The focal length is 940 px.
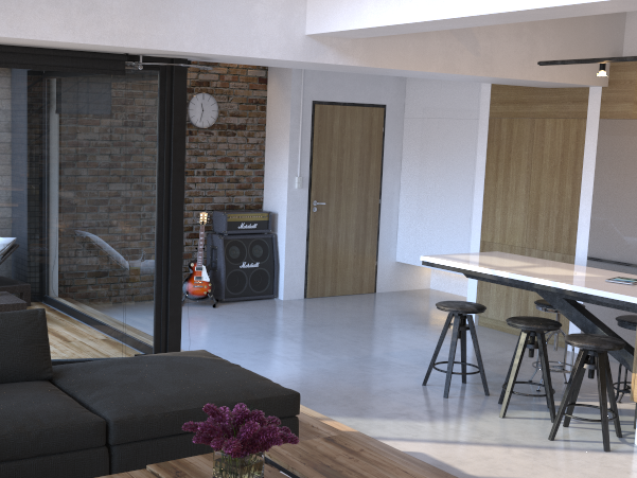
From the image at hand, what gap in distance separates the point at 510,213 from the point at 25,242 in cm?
460

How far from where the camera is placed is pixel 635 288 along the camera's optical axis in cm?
599

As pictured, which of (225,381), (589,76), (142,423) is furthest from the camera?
(589,76)

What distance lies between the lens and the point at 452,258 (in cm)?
710

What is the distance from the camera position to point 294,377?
6926 mm

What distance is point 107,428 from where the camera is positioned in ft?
13.2

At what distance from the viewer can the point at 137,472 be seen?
3.37 meters

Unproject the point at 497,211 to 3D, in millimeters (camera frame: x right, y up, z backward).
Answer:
(1665, 254, -8912)

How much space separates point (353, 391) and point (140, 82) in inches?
102

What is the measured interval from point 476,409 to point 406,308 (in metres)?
3.59

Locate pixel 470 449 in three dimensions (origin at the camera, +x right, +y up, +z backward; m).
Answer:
(0.88, -1.23, -5.52)

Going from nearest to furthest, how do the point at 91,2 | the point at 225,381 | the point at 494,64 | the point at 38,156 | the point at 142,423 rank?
the point at 142,423 → the point at 225,381 → the point at 91,2 → the point at 38,156 → the point at 494,64

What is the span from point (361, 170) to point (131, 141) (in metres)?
4.65

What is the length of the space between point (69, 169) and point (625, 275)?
12.6 feet

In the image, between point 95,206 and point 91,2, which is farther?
point 95,206

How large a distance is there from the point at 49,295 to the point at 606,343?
351cm

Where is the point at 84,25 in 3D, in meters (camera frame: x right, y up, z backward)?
(-1.31, 1.19, -5.24)

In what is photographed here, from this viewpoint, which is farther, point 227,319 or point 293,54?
point 227,319

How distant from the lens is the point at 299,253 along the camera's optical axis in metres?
10.1

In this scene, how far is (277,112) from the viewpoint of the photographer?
396 inches

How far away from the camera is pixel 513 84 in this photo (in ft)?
26.2

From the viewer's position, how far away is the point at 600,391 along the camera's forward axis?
5.68 m

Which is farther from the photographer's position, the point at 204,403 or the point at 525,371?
the point at 525,371
